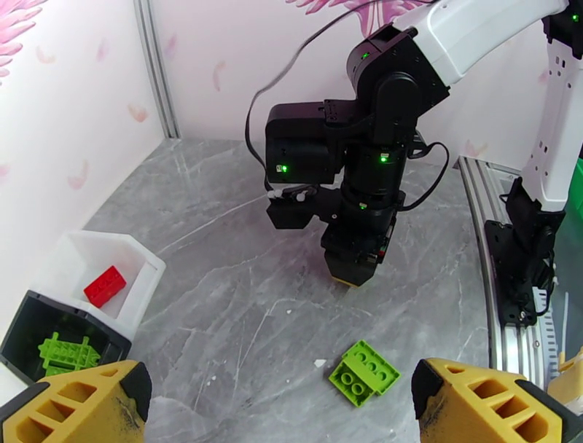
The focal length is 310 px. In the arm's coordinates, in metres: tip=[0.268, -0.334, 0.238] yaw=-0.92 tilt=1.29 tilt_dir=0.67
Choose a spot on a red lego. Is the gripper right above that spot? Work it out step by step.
Red lego: at (110, 282)
Spot straight below the gripper: below the image
Gap right in the image ≈ -0.265 m
Gap up in the image ≈ 0.193 m
Image right, in the arm's axes = (cos(yaw), sin(yaw)) = (cos(-0.92), sin(-0.92)) = (0.606, -0.796)
Image up, in the arm's axes = (-sin(yaw), cos(yaw)) = (0.796, 0.606)
Move = gap right · image right + gap up · image up = -0.265 · (0.606, -0.796) + 0.193 · (0.796, 0.606) = (-0.007, 0.328) m
Goal = tip + move = (0.268, -0.334) + (-0.007, 0.328) = (0.261, -0.006) m
Length of the move = √((-0.007)² + 0.328²) = 0.328 m
Lined up (within 0.02 m)? 0.328 ≥ 0.02, so no
